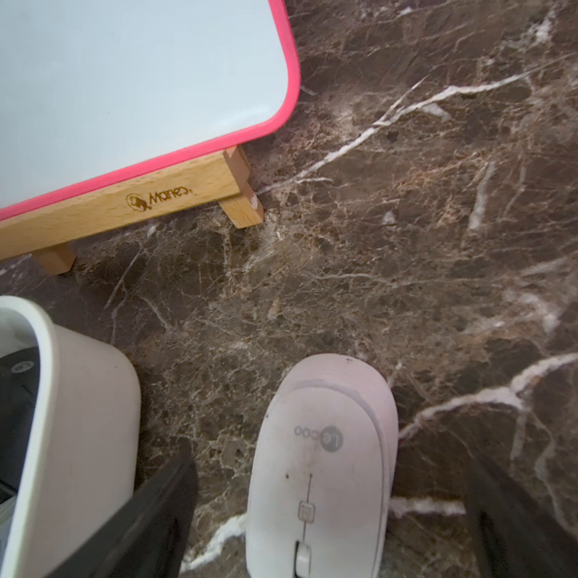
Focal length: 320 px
the smaller white mouse offset left or right ... 0.1cm to the left.
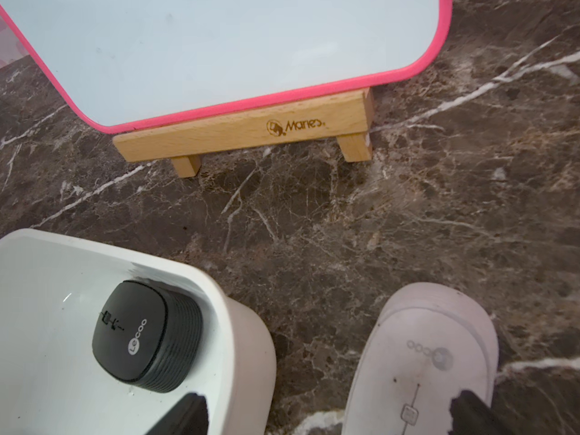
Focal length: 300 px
the wooden easel offset left or right ... 0.6cm to the right.
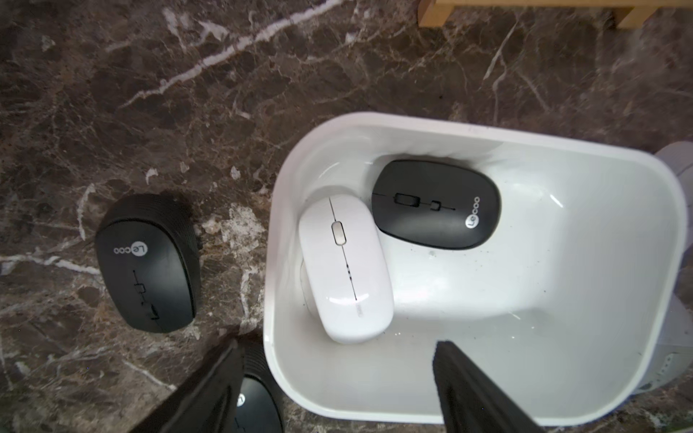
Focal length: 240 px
the black mouse @ <145, 242> offset left or right ... 12.5cm to the left.
